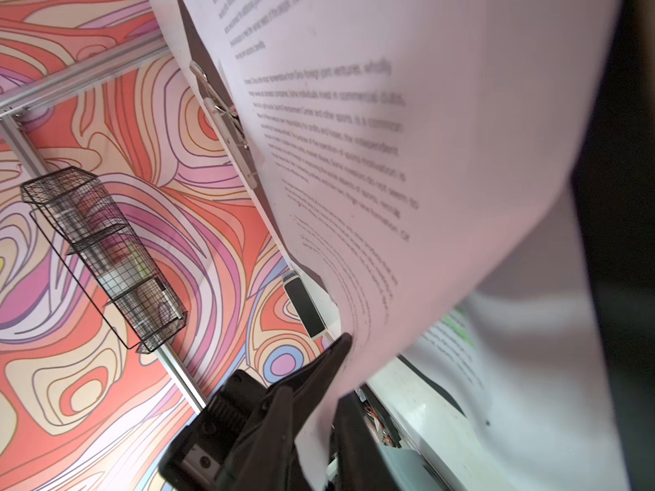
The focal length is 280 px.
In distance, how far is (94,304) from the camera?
621 mm

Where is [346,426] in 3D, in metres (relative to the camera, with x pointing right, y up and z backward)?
(0.005, -0.045, -0.074)

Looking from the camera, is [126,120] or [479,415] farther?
[126,120]

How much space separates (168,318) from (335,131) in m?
0.707

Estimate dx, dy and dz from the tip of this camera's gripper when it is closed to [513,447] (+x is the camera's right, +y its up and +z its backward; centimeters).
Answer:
(7.1, -1.5, -0.5)

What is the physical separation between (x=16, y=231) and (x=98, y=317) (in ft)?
0.803

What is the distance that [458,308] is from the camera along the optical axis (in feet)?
0.293

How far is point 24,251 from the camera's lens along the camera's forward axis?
0.575 meters

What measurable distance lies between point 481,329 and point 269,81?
12.7 cm

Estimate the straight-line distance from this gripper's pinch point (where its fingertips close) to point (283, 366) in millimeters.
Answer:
746

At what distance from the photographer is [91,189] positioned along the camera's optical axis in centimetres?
58.3

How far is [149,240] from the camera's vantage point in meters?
0.653

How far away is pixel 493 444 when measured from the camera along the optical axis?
0.110m

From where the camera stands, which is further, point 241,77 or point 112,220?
point 112,220

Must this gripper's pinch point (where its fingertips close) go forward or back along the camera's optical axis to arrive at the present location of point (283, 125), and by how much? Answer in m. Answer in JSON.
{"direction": "forward", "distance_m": 0.045}

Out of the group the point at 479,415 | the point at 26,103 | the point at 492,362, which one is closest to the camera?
the point at 492,362

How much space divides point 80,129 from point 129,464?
2.561 feet

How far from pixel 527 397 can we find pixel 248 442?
4.75 inches

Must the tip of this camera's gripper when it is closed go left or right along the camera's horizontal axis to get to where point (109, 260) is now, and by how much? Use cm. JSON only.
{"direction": "left", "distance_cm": 47.2}

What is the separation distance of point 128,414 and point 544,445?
2.889ft

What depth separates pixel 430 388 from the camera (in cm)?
17.0

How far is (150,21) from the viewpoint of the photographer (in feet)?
1.848

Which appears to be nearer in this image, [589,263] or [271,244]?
[589,263]

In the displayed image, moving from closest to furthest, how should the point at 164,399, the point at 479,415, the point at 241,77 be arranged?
1. the point at 479,415
2. the point at 241,77
3. the point at 164,399

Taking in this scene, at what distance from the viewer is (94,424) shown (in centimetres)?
64.3

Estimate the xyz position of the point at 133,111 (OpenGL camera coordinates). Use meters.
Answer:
(-0.459, 0.296, -0.619)

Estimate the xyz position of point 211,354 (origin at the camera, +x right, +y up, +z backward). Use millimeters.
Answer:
(-311, -271, -716)
